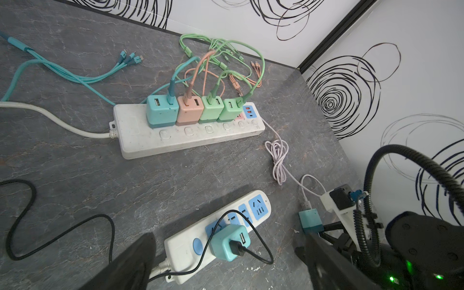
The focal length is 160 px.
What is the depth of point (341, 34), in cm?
64.5
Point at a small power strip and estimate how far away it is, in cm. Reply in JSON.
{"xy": [144, 141], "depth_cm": 24.4}
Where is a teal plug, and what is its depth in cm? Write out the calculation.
Location: (234, 232)
Edges: (213, 253), (247, 231)
Apparent size = √((247 − 213)² + (253 − 231)²) = 40 px
Actual size ≈ 5.1 cm
Depth = focal length × actual size ÷ apparent size = 160 × 5.1 ÷ 40 = 20.4 cm
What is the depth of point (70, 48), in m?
0.279
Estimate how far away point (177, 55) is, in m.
0.400
